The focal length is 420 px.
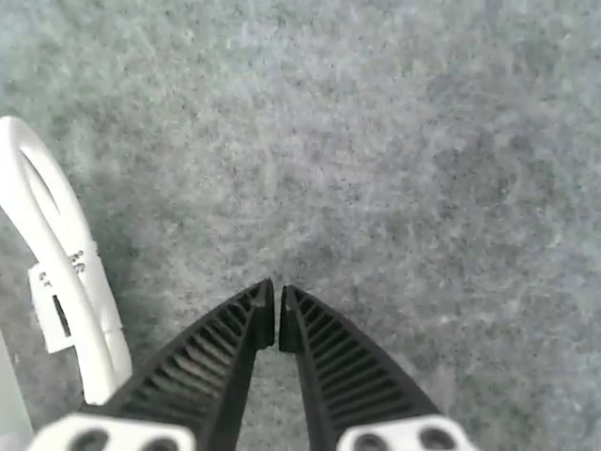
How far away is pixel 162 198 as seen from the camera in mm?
148

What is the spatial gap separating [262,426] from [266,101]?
0.11 m

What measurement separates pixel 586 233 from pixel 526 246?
0.068ft

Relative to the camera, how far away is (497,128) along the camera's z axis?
14.7 centimetres

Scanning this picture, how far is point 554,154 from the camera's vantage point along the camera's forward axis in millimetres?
146

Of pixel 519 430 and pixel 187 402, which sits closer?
pixel 187 402

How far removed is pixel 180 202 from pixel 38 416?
0.281ft

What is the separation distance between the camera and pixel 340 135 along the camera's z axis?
5.85 inches

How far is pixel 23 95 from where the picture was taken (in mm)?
152

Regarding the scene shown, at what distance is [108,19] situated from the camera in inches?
6.06

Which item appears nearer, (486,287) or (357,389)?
(357,389)

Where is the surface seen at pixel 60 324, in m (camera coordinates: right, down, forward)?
(-0.078, 0.031, 0.134)

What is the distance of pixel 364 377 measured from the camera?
92 mm

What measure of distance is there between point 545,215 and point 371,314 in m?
0.07

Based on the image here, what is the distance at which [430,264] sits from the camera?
0.472 feet

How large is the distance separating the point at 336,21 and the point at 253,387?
0.13 metres

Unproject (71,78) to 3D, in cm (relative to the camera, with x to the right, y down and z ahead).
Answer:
(-8.5, -5.3, 15.2)

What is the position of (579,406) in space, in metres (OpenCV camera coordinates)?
(0.089, 0.059, 0.138)

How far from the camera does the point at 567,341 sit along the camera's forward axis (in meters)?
0.14

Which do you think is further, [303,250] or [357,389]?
[303,250]

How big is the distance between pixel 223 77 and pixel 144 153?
39 millimetres
